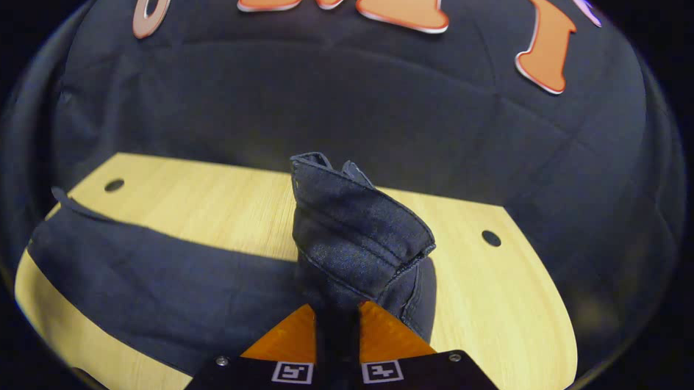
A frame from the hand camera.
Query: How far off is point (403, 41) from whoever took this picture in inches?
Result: I'd estimate 12.3 in.
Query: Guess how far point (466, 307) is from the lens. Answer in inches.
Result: Maybe 11.5 in.
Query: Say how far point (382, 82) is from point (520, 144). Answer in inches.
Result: Around 14.5 in.
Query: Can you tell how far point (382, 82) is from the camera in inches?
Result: 14.7 in, roughly.
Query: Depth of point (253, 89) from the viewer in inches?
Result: I'd estimate 15.0 in.
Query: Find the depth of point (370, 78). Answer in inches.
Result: Depth: 14.6 in.
